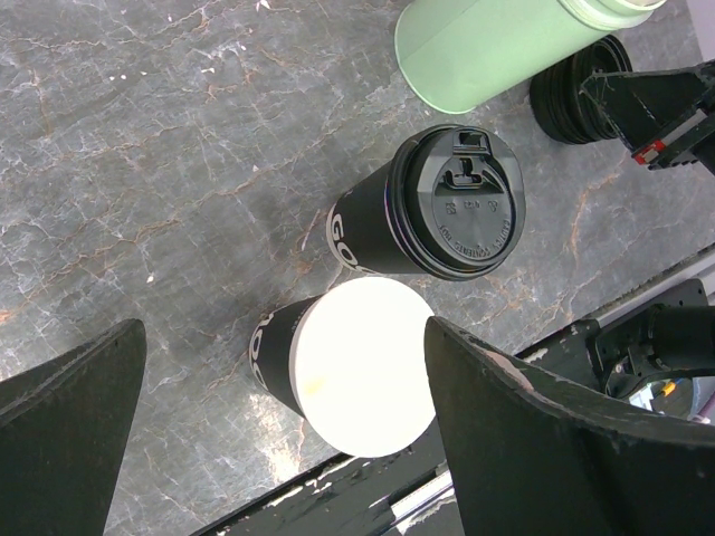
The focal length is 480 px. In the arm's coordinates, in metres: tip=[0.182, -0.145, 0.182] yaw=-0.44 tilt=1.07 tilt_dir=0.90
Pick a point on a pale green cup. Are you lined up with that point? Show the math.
Pale green cup: pixel (474, 44)
Spot straight below the gripper: (180, 333)
Error right in the image ~ 0.189 m
Error up in the image ~ 0.202 m
Image right, in the arm's axes = (cos(yaw), sin(yaw)) = (cos(-0.44), sin(-0.44)) = (0.905, -0.426)
Image up, in the arm's axes = (-sin(yaw), cos(yaw)) = (0.426, 0.905)
Move = error right * image right + error up * image up = 0.189 * (0.905, -0.426) + 0.202 * (0.426, 0.905) = (0.257, 0.102) m
Goal = tip + move = (0.182, -0.145) + (0.257, 0.102) = (0.439, -0.043) m
Length of the move = sqrt(0.257**2 + 0.102**2) = 0.277 m
Lined up (within 0.02 m)? 0.277 >= 0.02, so no
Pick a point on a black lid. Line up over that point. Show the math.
Black lid: pixel (464, 189)
Spot straight below the gripper: (180, 333)
Error right in the image ~ 0.132 m
Error up in the image ~ 0.077 m
Image right, in the arm's axes = (cos(yaw), sin(yaw)) = (cos(-0.44), sin(-0.44)) = (0.905, -0.426)
Image up, in the arm's axes = (-sin(yaw), cos(yaw)) = (0.426, 0.905)
Move = error right * image right + error up * image up = 0.132 * (0.905, -0.426) + 0.077 * (0.426, 0.905) = (0.152, 0.013) m
Goal = tip + move = (0.182, -0.145) + (0.152, 0.013) = (0.334, -0.132) m
Length of the move = sqrt(0.152**2 + 0.013**2) = 0.153 m
Lined up already (within 0.02 m)? 0.153 >= 0.02, so no
